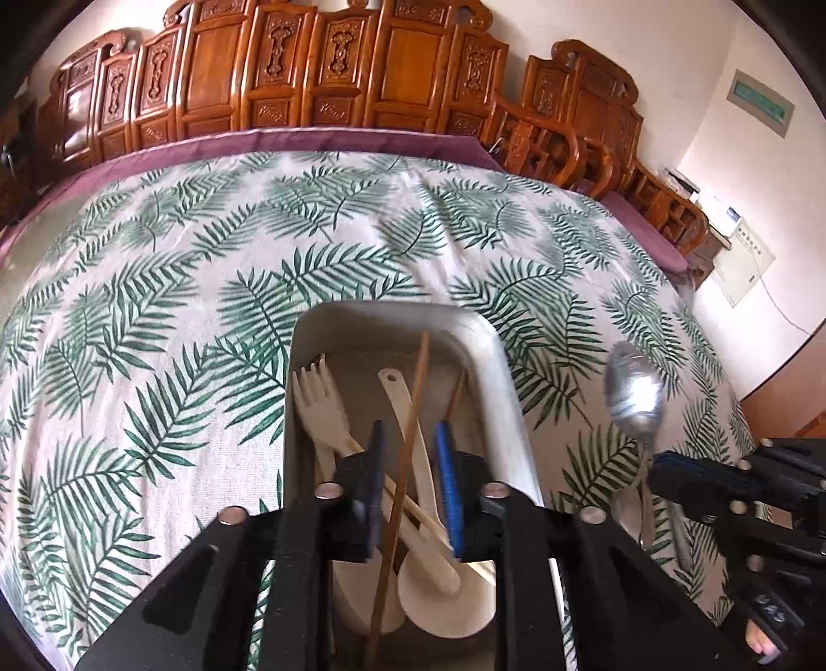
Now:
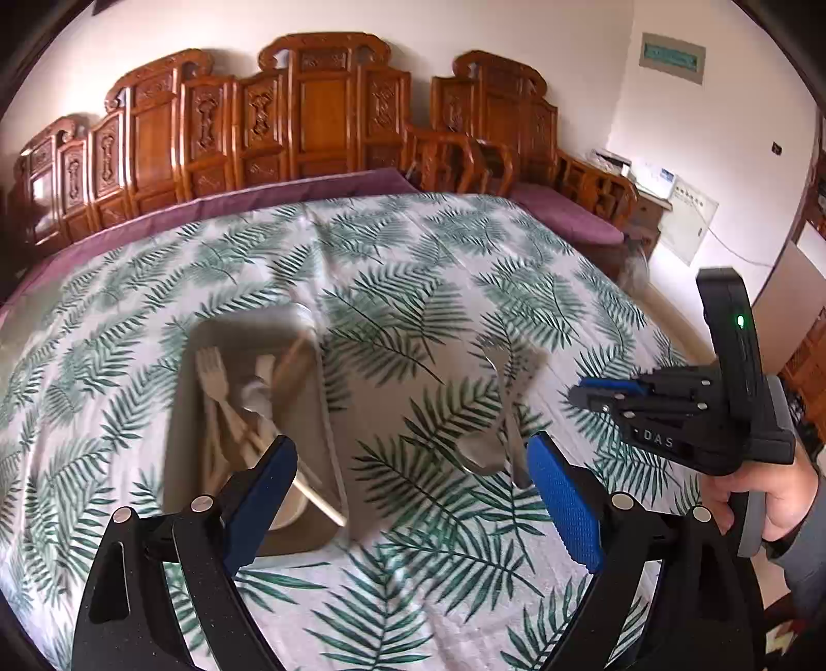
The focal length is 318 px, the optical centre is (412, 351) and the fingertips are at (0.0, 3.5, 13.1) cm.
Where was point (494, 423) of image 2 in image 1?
[634, 481]
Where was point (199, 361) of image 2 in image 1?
[304, 386]
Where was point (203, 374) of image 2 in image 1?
[306, 408]
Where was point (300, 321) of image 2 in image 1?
[470, 335]
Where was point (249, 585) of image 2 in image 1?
out of view
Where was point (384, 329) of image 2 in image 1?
[532, 348]
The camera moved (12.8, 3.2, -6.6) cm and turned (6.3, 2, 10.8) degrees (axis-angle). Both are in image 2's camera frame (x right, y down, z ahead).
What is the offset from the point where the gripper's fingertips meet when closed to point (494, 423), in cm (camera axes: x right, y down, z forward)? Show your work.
Same point in image 1: (634, 481)
Lens distortion: too large to triangulate
Depth by eye ≈ 27.1 cm
Right of the camera ≈ 7.3 cm
Down from the camera ≈ 6.4 cm
Offset = (right, down, depth) - fingertips = (7.3, 6.4, 27.1) - (0.0, 3.5, 13.1) = (7.3, 2.9, 14.0) cm
Would closing now pinch that exact spot? no
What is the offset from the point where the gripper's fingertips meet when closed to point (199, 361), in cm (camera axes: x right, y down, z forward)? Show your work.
Same point in image 1: (304, 386)
Lens distortion: too large to triangulate
Depth by eye ≈ 23.6 cm
Right of the camera ≈ -18.9 cm
Down from the camera ≈ 0.8 cm
Offset = (right, down, depth) - fingertips = (-18.9, 0.8, 23.6) - (0.0, 3.5, 13.1) = (-18.9, -2.7, 10.5) cm
Would closing now pinch that exact spot? no
